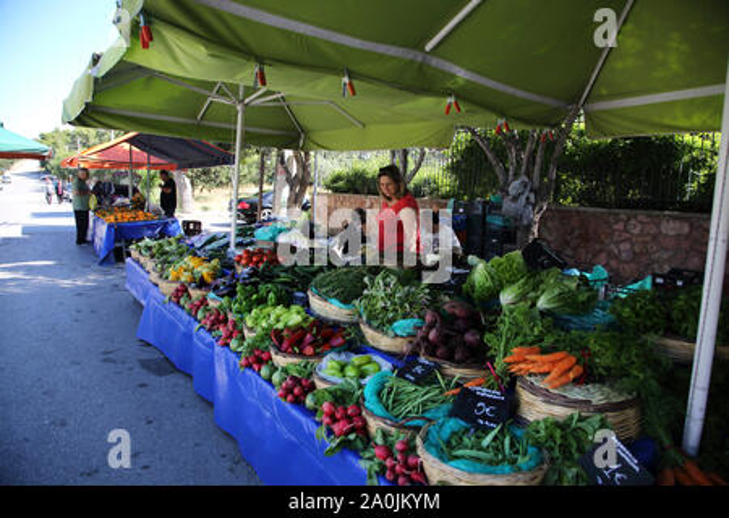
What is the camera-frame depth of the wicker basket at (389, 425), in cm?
186.3
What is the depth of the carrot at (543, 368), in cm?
187.6
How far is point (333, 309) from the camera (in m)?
3.104
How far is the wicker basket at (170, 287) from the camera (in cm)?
464.1
